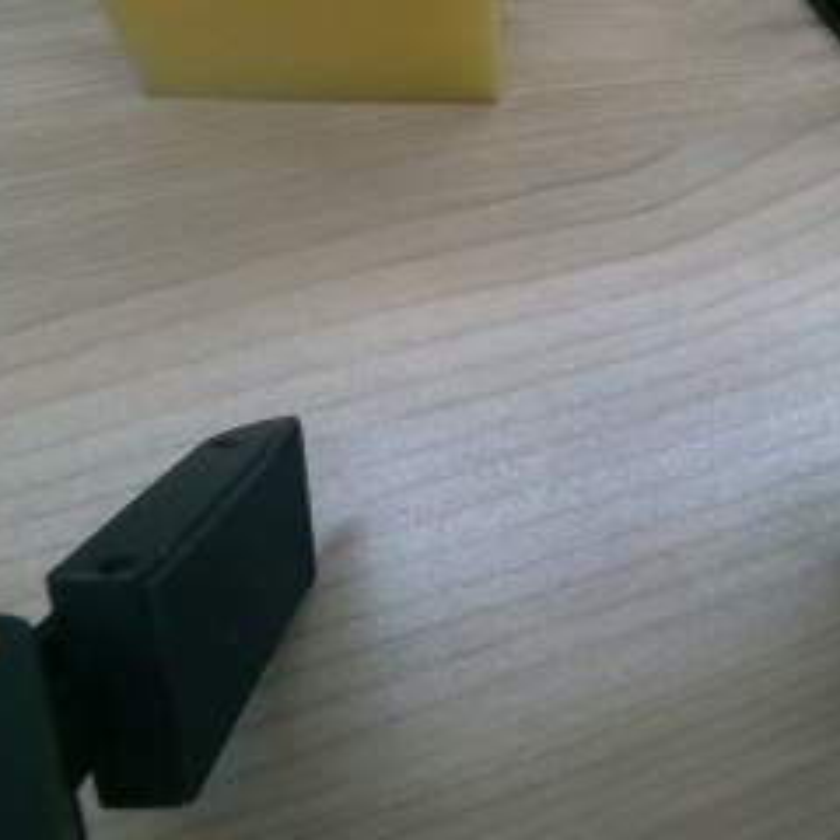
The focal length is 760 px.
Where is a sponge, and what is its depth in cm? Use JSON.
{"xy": [215, 47], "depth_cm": 13.7}
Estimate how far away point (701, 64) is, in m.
0.15
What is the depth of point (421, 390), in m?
0.12
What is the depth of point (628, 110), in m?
0.15
